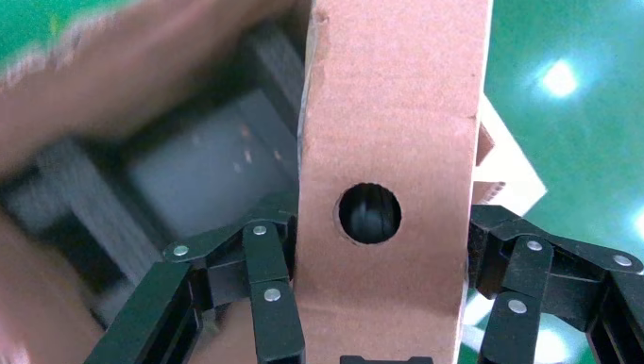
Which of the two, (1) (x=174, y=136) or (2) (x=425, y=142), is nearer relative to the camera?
(2) (x=425, y=142)

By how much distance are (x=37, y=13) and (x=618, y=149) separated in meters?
0.870

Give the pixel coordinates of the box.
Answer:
(393,82)

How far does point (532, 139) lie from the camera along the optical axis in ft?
2.091

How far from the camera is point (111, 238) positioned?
43.0 cm

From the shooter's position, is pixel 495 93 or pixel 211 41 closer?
pixel 211 41

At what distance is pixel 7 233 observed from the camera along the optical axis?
40.0 centimetres

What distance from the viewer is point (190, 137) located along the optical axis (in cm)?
55.1

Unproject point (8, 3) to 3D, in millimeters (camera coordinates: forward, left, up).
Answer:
(486, 364, 208)

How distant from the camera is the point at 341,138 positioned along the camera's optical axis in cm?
11.7

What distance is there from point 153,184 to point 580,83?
67.3cm

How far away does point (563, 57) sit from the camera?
64.4cm

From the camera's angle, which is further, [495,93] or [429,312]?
[495,93]

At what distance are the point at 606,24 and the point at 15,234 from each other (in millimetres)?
873

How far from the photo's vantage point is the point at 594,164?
26.05 inches

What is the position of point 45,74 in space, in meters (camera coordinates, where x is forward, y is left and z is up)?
(0.313, 0.206, 0.080)

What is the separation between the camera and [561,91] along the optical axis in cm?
64.5

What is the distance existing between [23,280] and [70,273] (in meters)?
0.071
